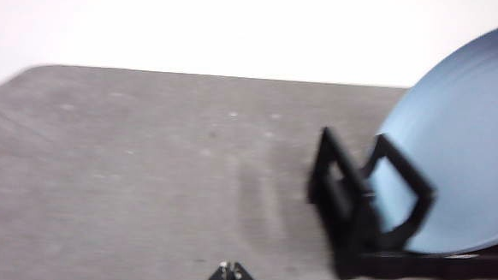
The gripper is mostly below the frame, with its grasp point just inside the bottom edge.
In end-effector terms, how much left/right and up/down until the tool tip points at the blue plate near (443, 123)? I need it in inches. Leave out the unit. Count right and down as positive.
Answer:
7.7, -0.4
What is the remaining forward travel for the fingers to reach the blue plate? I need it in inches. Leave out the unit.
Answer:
9.7
